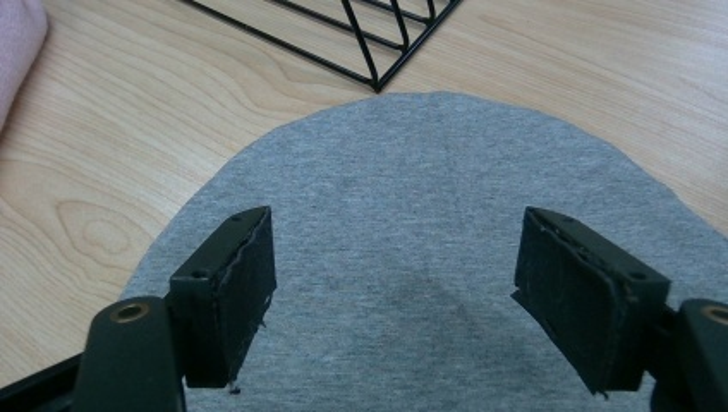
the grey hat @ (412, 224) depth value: 6.2 inches.
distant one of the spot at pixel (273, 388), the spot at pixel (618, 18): The spot at pixel (618, 18).
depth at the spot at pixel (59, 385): 2.3 inches.
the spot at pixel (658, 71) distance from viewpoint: 8.2 inches.
